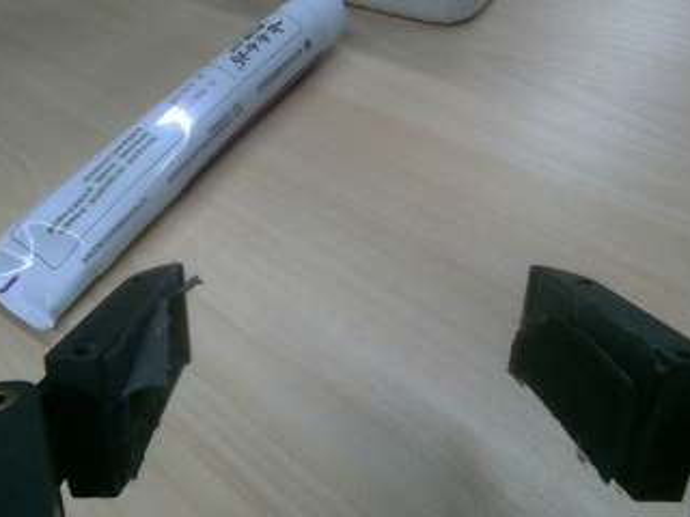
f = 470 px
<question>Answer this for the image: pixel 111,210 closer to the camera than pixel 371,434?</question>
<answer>No</answer>
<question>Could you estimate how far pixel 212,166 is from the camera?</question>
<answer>19.9 cm</answer>
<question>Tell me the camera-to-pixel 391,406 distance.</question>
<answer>14.0 cm</answer>
